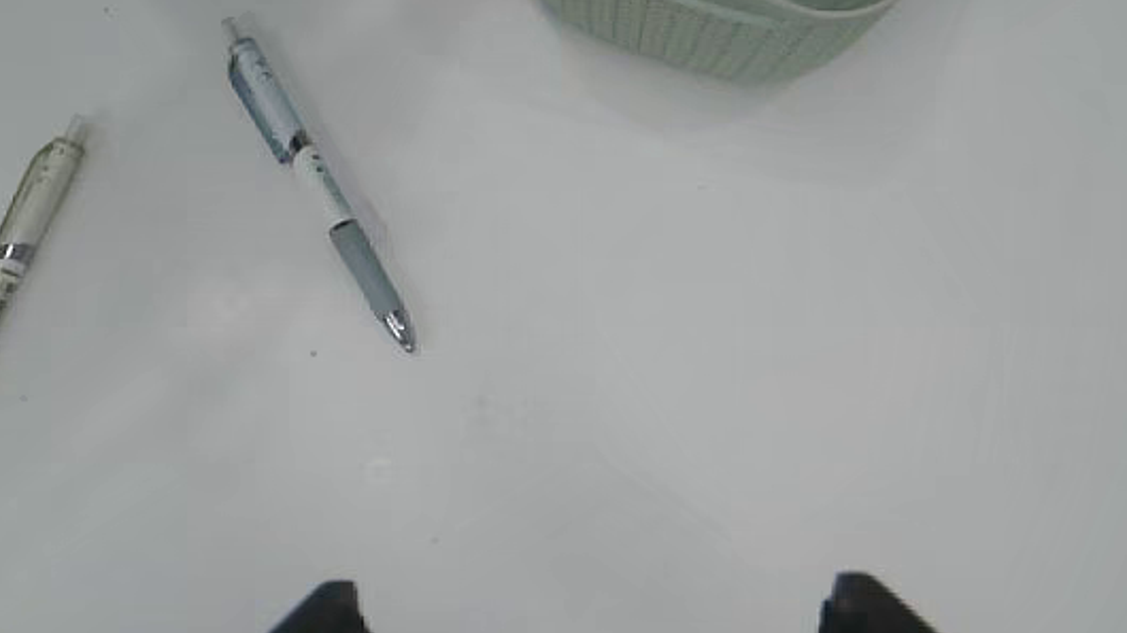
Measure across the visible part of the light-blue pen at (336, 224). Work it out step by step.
Actual size ≈ 15.1 cm
Edge pixels: (223, 26), (409, 351)
Size in the image = √((409 - 223)² + (351 - 26)²) = 374 px
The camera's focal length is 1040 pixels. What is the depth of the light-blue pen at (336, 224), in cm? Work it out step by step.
Depth = focal length · actual size / size in the image = 1040 · 15.1 / 374 = 42.0 cm
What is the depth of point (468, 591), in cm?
39.9
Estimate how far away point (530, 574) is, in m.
0.402
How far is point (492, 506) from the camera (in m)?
0.404
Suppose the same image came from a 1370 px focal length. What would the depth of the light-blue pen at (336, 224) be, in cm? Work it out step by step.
Depth = focal length · actual size / size in the image = 1370 · 15.1 / 374 = 55.3 cm
